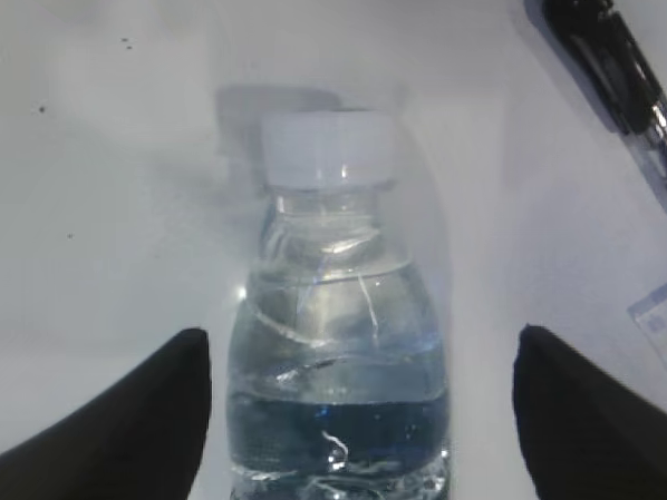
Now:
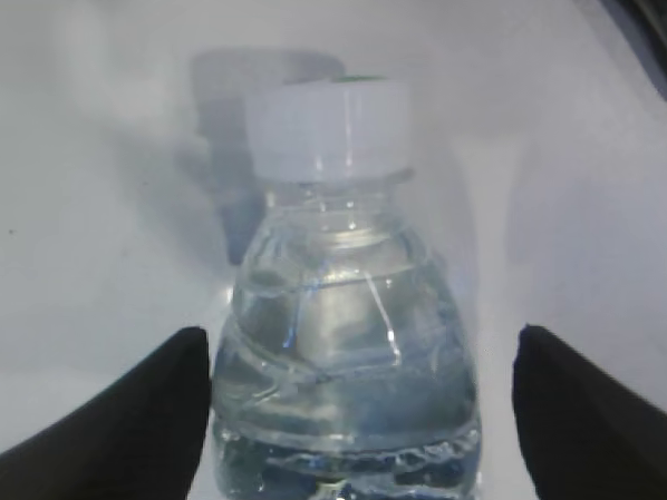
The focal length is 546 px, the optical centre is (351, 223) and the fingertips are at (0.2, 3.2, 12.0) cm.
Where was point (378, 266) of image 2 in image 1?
[367, 266]
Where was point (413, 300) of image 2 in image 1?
[396, 297]
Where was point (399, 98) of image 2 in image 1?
[385, 125]
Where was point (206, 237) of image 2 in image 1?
[226, 237]
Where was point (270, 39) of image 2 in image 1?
[283, 77]
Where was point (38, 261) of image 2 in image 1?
[85, 258]
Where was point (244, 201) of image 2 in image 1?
[258, 206]
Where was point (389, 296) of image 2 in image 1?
[377, 293]
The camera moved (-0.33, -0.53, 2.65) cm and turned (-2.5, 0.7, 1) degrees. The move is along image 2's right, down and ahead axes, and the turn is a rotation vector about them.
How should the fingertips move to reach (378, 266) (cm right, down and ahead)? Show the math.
Same point in image 1: (367, 266)
Lens distortion: small
With the camera's turn undone = (367, 266) rotated by (2.5, -0.7, -1) degrees = (361, 242)
Parallax in y = 242 - 266 = -24 px
Pixels from centre = 242 - 223 = 19 px
Depth = (focal length · move down - pixels from centre · move ahead) / parallax = (546 · (-0.53) - 19 · 2.65) / (-24) = (-289.38 - 50.35) / (-24) = -339.73 / (-24) = 14.2 cm
Right of the camera = (x - centre x) · depth / focal length = (378 - 351) · 14.2 / 546 = 0.7 cm
Down from the camera = (y - centre y) · depth / focal length = (266 - 223) · 14.2 / 546 = 1.1 cm
Offset = (right, down, depth) - fingertips = (0.7, 1.1, 14.2) - (0.2, 3.2, 12.0) = (0.5, -2.1, 2.2) cm
Between the fingers? no
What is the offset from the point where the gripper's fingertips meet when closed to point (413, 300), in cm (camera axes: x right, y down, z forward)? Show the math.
Same point in image 1: (396, 297)
Lens distortion: small
With the camera's turn undone = (396, 297) rotated by (2.5, -0.7, -1) degrees = (390, 272)
Parallax in y = 272 - 300 = -28 px
Pixels from centre = 272 - 223 = 49 px
Depth = (focal length · move down - pixels from centre · move ahead) / parallax = (546 · (-0.53) - 49 · 2.65) / (-28) = (-289.38 - 129.85) / (-28) = -419.23 / (-28) = 15.0 cm
Right of the camera = (x - centre x) · depth / focal length = (413 - 351) · 15.0 / 546 = 1.7 cm
Down from the camera = (y - centre y) · depth / focal length = (300 - 223) · 15.0 / 546 = 2.1 cm
Offset = (right, down, depth) - fingertips = (1.7, 2.1, 15.0) - (0.2, 3.2, 12.0) = (1.5, -1.1, 3.0) cm
Between the fingers? no
